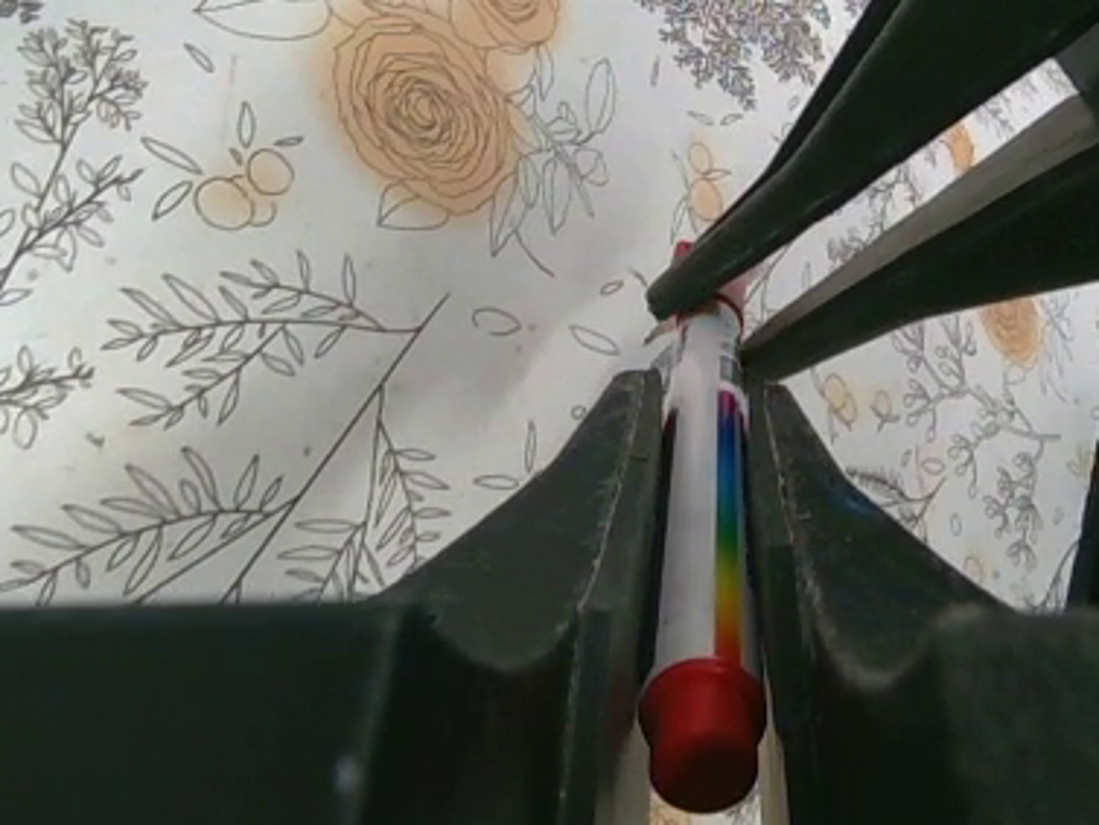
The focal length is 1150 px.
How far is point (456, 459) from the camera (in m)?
0.20
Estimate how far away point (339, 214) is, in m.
0.20
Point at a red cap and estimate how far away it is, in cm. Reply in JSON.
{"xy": [704, 706], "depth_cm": 8.7}
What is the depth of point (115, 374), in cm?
16.3
